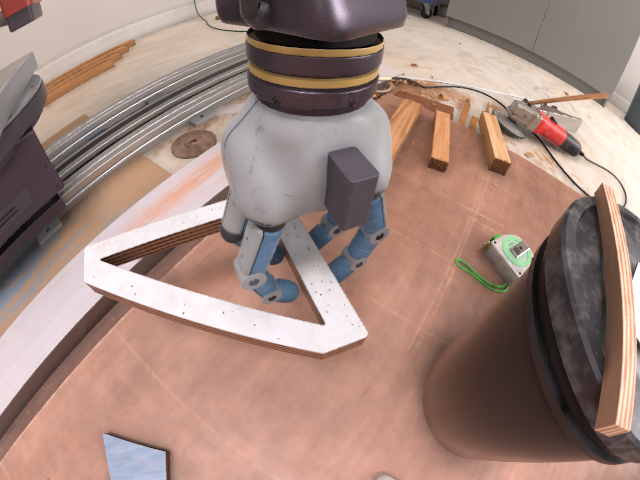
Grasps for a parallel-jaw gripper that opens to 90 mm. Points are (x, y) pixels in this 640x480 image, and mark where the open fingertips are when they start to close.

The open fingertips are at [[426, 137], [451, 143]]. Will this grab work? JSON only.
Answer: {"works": true}

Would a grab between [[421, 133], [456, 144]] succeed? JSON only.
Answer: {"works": true}

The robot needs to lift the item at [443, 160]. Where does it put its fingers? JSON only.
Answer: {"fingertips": [[426, 136], [451, 144]]}

